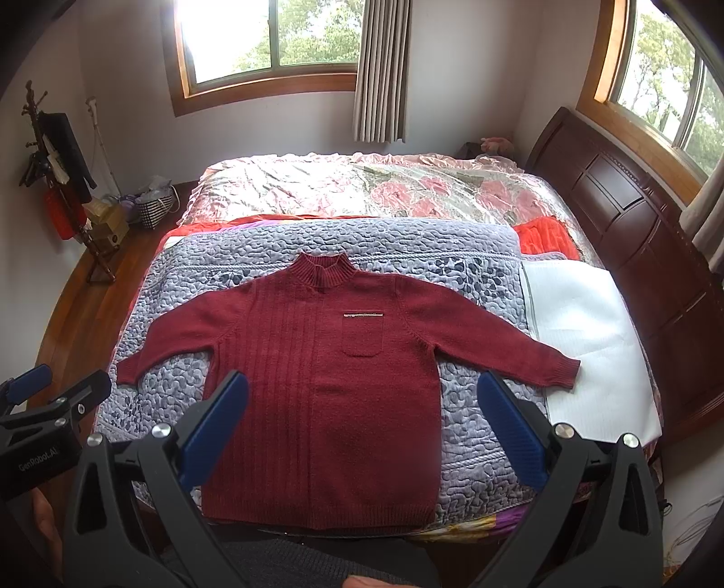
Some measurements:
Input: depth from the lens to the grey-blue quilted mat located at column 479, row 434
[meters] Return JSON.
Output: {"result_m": 0.455}
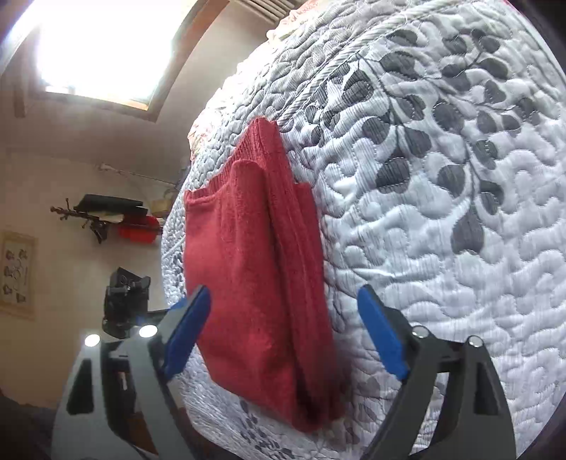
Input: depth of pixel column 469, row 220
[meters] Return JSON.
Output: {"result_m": 0.080}
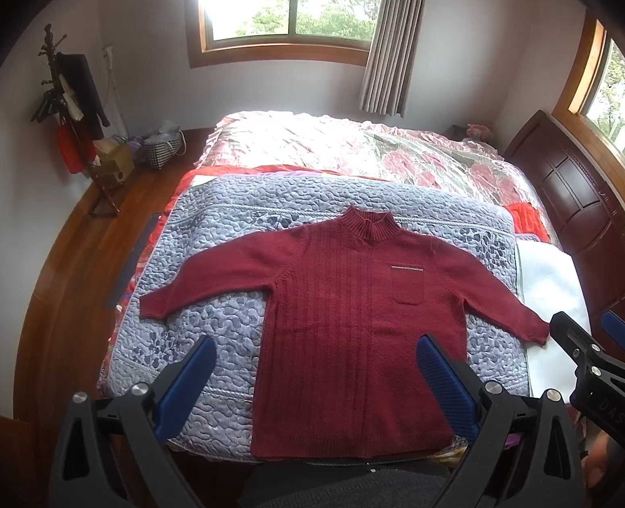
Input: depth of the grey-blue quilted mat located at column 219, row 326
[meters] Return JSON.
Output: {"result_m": 0.473}
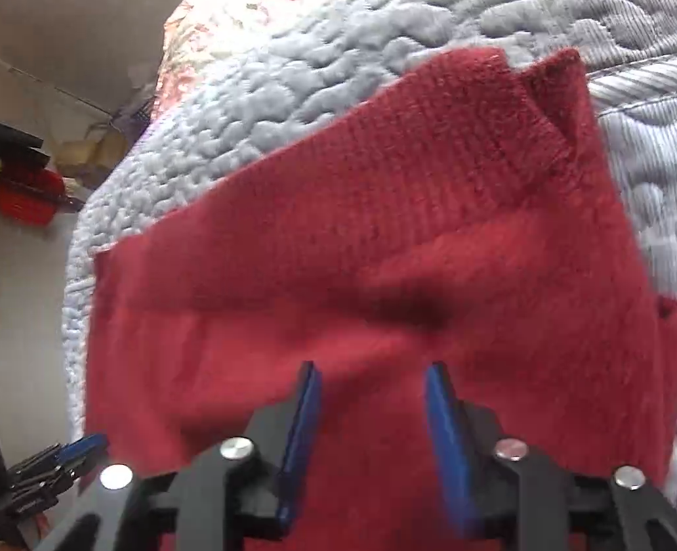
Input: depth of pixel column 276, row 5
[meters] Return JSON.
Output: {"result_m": 0.750}
